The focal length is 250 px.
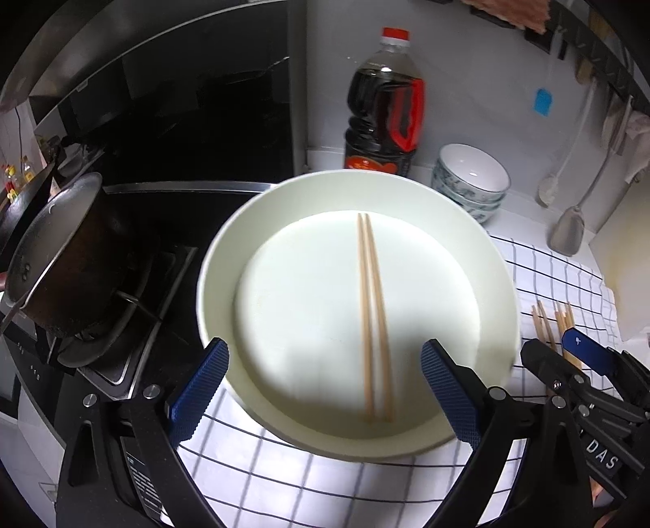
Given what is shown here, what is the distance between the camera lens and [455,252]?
0.898 ft

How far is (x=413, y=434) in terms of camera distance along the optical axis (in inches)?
6.20

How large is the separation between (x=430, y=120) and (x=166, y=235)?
0.450 metres

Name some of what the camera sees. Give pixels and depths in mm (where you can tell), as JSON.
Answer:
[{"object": "white plate", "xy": [284, 195], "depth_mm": 269}, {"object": "pot", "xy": [69, 260]}, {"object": "dark sauce bottle", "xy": [382, 114], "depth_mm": 247}]

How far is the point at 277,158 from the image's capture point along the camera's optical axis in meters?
0.337

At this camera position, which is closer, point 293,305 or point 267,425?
point 267,425

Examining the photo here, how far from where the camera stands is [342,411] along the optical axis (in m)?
0.184

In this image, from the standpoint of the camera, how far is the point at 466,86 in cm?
24.9

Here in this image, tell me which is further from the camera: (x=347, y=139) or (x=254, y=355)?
(x=347, y=139)

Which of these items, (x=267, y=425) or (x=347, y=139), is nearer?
(x=267, y=425)

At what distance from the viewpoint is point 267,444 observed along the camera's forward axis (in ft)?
0.583

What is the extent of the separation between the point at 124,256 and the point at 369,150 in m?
0.323

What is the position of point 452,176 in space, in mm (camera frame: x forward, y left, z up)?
(280, -167, 125)

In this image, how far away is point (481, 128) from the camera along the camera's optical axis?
29.6 cm

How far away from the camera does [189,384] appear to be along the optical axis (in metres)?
0.071

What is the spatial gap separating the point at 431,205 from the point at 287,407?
265 mm

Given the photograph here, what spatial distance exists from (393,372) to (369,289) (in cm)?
8.8

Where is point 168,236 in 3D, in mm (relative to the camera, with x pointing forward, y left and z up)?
(327, 241, 54)
